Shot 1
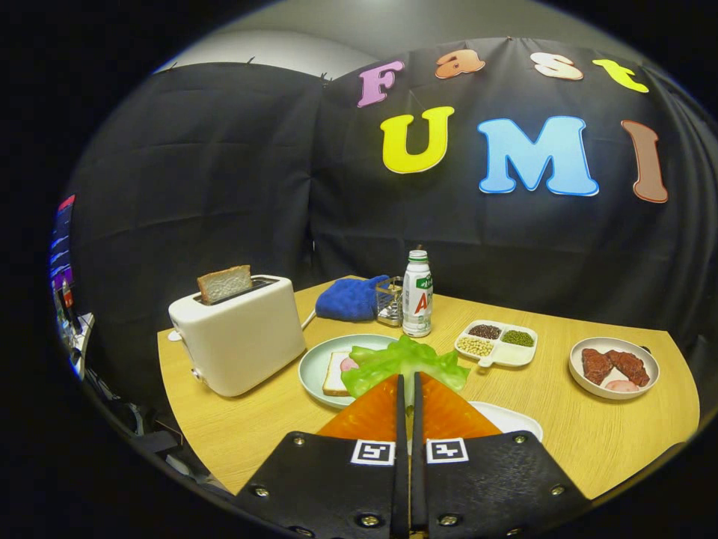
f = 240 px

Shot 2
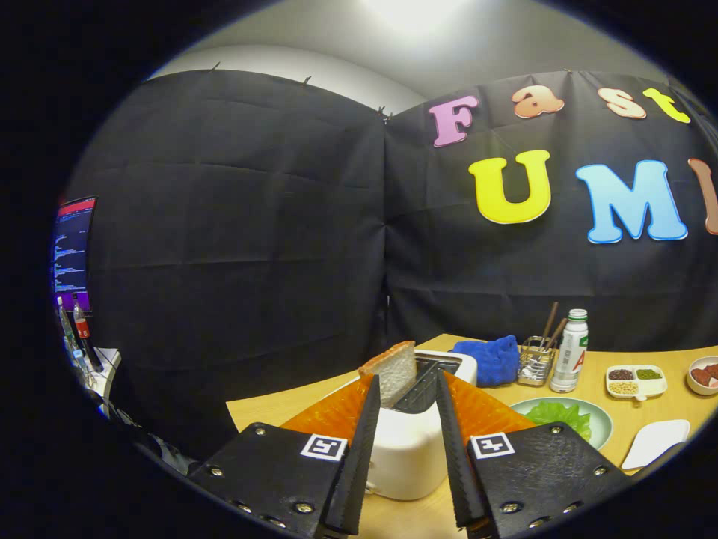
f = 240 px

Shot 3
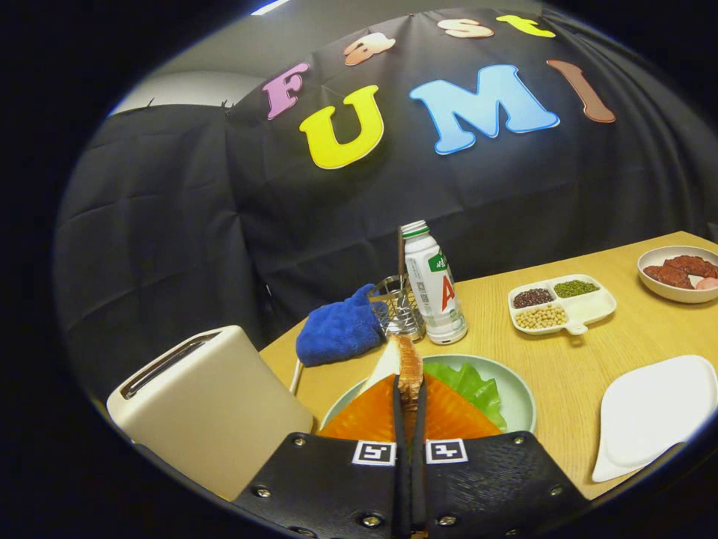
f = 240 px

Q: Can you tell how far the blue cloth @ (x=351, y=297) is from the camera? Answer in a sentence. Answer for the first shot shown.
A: The estimated depth of the blue cloth @ (x=351, y=297) from the camera is 64.2 cm.
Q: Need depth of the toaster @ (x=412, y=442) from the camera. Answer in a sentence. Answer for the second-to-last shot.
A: The range from the camera to the toaster @ (x=412, y=442) is 13.0 cm.
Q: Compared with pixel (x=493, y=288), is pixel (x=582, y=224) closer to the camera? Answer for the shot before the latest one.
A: yes
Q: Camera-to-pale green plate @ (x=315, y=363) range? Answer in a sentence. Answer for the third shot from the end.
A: The pale green plate @ (x=315, y=363) has a depth from the camera of 40.3 cm.
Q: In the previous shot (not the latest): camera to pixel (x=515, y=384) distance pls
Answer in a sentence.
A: The distance between the lens and pixel (x=515, y=384) is 40.7 cm.
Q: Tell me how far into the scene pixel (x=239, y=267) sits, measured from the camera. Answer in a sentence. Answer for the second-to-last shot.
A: The distance between the camera and pixel (x=239, y=267) comes out to 82.0 cm.
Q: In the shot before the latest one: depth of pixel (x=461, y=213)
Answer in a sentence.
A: Measured from the camera, pixel (x=461, y=213) is 87.6 cm away.
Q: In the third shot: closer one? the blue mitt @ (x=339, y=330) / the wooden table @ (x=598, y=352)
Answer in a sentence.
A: Comparing the blue mitt @ (x=339, y=330) with the wooden table @ (x=598, y=352), the nearer to the camera is the wooden table.
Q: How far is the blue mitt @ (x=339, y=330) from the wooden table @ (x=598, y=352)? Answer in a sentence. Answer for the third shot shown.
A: The estimated distance from the wooden table @ (x=598, y=352) to the blue mitt @ (x=339, y=330) is 40.1 cm.
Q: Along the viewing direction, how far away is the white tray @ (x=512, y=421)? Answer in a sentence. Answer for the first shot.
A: The z-distance from the camera to the white tray @ (x=512, y=421) is 19.3 cm.
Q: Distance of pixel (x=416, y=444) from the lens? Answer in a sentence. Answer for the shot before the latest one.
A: In camera coordinates, pixel (x=416, y=444) has a depth of 12.8 cm.
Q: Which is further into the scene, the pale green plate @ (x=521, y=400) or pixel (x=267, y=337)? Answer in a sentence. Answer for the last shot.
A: Comparing how far the pale green plate @ (x=521, y=400) and pixel (x=267, y=337) are from the camera, the farther is pixel (x=267, y=337).
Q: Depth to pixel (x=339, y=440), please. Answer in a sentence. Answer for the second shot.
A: The distance from the camera to pixel (x=339, y=440) is 6.6 cm.
